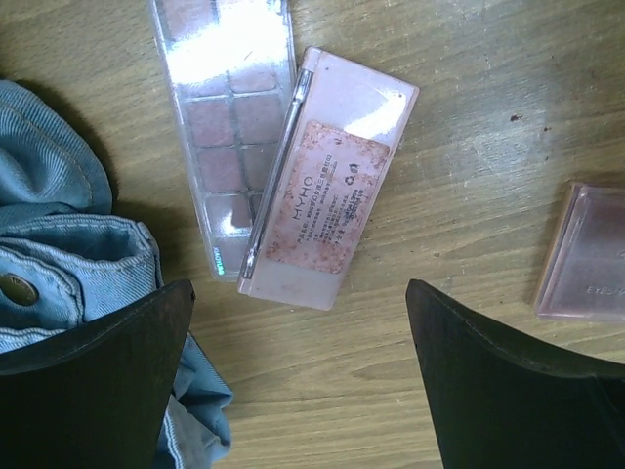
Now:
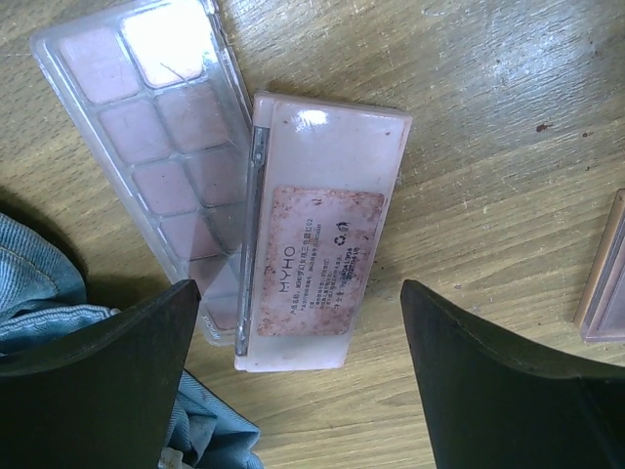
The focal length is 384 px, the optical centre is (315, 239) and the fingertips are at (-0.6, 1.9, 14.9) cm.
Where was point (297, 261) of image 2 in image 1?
[312, 192]
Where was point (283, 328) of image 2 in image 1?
[288, 256]
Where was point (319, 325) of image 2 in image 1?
[318, 260]
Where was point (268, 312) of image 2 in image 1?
[279, 236]
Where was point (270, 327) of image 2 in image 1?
[277, 252]
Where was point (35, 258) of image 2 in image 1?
[84, 165]
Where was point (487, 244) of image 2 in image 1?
[465, 216]
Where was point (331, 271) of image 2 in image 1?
[338, 207]
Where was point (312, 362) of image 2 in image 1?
[304, 298]
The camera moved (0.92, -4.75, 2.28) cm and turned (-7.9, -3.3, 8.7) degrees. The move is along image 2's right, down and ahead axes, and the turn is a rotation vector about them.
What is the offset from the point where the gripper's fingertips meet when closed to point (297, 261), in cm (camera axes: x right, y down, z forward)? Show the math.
Same point in image 1: (312, 192)
Lens distortion: small
Corrected for the turn = (312, 192) rotated by (7.9, 3.3, -8.7) degrees = (323, 136)
Disparity in y = 136 - 261 = -125 px
Pixels from centre = 136 - 239 = -103 px
Depth = (focal length * move down - pixels from centre * move ahead) / disparity = (384 * (-4.75) - (-103) * 2.28) / (-125) = (-1824 - (-234.84)) / (-125) = -1589.16 / (-125) = 12.7 cm
Right of the camera = (x - centre x) * depth / focal length = (297 - 315) * 12.7 / 384 = -0.6 cm
Down from the camera = (y - centre y) * depth / focal length = (261 - 239) * 12.7 / 384 = 0.7 cm
From the fingertips = (right, down, depth) - fingertips = (-0.6, 0.7, 12.7) - (-0.6, 1.9, 14.9) = (0.0, -1.2, -2.2) cm
Between the fingers? no
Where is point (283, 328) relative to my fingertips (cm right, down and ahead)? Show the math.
Same point in image 1: (288, 256)
Lens distortion: small
Corrected for the turn = (288, 256) rotated by (7.9, 3.3, -8.7) degrees = (309, 205)
Disparity in y = 205 - 328 = -123 px
Pixels from centre = 205 - 239 = -34 px
Depth = (focal length * move down - pixels from centre * move ahead) / disparity = (384 * (-4.75) - (-34) * 2.28) / (-123) = (-1824 - (-77.52)) / (-123) = -1746.48 / (-123) = 14.2 cm
Right of the camera = (x - centre x) * depth / focal length = (283 - 315) * 14.2 / 384 = -1.2 cm
Down from the camera = (y - centre y) * depth / focal length = (328 - 239) * 14.2 / 384 = 3.3 cm
From the fingertips = (right, down, depth) - fingertips = (-1.2, 3.3, 14.2) - (-0.6, 1.9, 14.9) = (-0.6, 1.4, -0.7) cm
Between the fingers? yes
